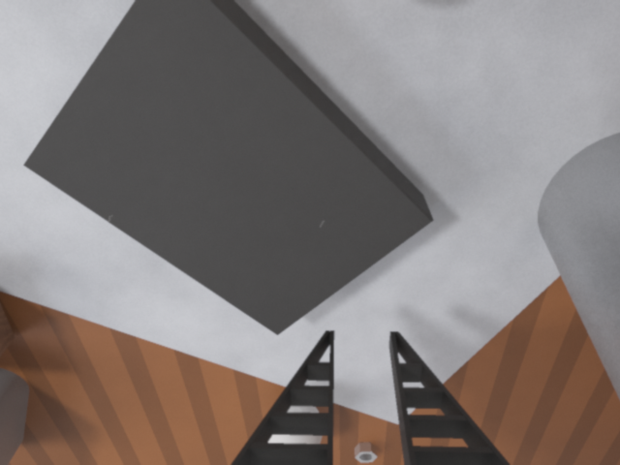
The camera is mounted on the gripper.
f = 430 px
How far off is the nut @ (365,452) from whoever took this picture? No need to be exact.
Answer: 28 cm.
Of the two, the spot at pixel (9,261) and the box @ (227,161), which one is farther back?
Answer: The spot at pixel (9,261).
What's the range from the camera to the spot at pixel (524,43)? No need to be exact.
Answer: 15 cm.
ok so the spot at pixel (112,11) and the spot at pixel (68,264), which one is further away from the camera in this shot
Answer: The spot at pixel (68,264).
